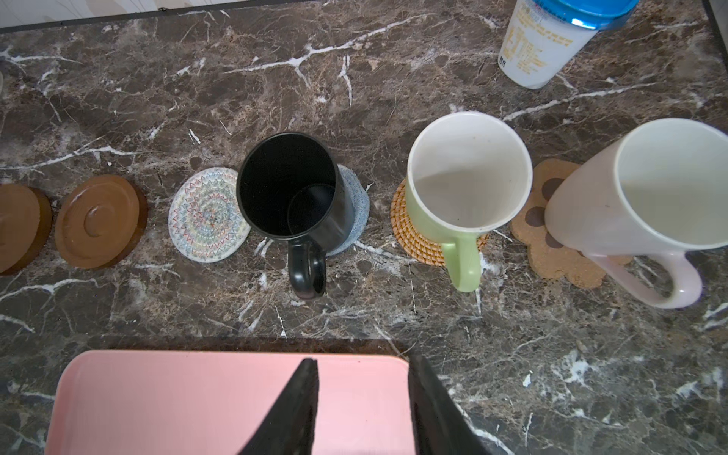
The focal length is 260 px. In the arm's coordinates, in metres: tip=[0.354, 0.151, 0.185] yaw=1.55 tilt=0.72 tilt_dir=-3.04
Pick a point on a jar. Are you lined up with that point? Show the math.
Jar: pixel (552, 40)
Going straight down, the gripper lands at: (382, 323)
Offset right in the picture ≈ 0.163 m
Offset up in the picture ≈ 0.243 m
Picture right, in the arm's axes = (cos(yaw), sin(yaw)) = (cos(1.55), sin(1.55)) = (0.021, 1.000)
Picture up, in the arm's axes = (-sin(yaw), cos(yaw)) = (-1.000, 0.021)
Move = offset right × picture right + offset up × picture up = 0.163 × (0.021, 1.000) + 0.243 × (-1.000, 0.021) = (-0.240, 0.168) m
Target = tip + move = (0.354, 0.151) + (-0.240, 0.168) = (0.114, 0.319) m
Distance to move = √((-0.240)² + 0.168²) = 0.293 m
Lined up (within 0.02 m)? 0.293 ≥ 0.02, so no
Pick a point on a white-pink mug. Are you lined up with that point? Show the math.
White-pink mug: pixel (650, 185)
Going straight down, the gripper lands at: (382, 323)
Offset right in the picture ≈ 0.221 m
Offset up in the picture ≈ 0.110 m
Picture right, in the arm's axes = (cos(yaw), sin(yaw)) = (cos(1.55), sin(1.55)) = (0.021, 1.000)
Picture up, in the arm's axes = (-sin(yaw), cos(yaw)) = (-1.000, 0.021)
Move = offset right × picture right + offset up × picture up = 0.221 × (0.021, 1.000) + 0.110 × (-1.000, 0.021) = (-0.105, 0.223) m
Target = tip + move = (0.354, 0.151) + (-0.105, 0.223) = (0.249, 0.374) m
Distance to move = √((-0.105)² + 0.223²) = 0.246 m
Lined up (within 0.02 m)? 0.246 ≥ 0.02, so no
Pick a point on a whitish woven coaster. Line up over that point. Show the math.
Whitish woven coaster: pixel (206, 215)
Going straight down, the gripper lands at: (382, 323)
Offset right in the picture ≈ -0.204 m
Offset up in the picture ≈ 0.110 m
Picture right, in the arm's axes = (cos(yaw), sin(yaw)) = (cos(1.55), sin(1.55)) = (0.021, 1.000)
Picture up, in the arm's axes = (-sin(yaw), cos(yaw)) = (-1.000, 0.021)
Move = offset right × picture right + offset up × picture up = -0.204 × (0.021, 1.000) + 0.110 × (-1.000, 0.021) = (-0.114, -0.202) m
Target = tip + move = (0.354, 0.151) + (-0.114, -0.202) = (0.240, -0.051) m
Distance to move = √((-0.114)² + (-0.202)²) = 0.232 m
Lined up before the move (within 0.02 m)? 0.232 ≥ 0.02, so no
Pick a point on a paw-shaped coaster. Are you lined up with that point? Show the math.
Paw-shaped coaster: pixel (540, 232)
Going straight down, the gripper lands at: (382, 323)
Offset right in the picture ≈ 0.163 m
Offset up in the picture ≈ 0.086 m
Picture right, in the arm's axes = (cos(yaw), sin(yaw)) = (cos(1.55), sin(1.55)) = (0.021, 1.000)
Picture up, in the arm's axes = (-sin(yaw), cos(yaw)) = (-1.000, 0.021)
Move = offset right × picture right + offset up × picture up = 0.163 × (0.021, 1.000) + 0.086 × (-1.000, 0.021) = (-0.083, 0.165) m
Target = tip + move = (0.354, 0.151) + (-0.083, 0.165) = (0.271, 0.316) m
Distance to move = √((-0.083)² + 0.165²) = 0.185 m
Lined up (within 0.02 m)? 0.185 ≥ 0.02, so no
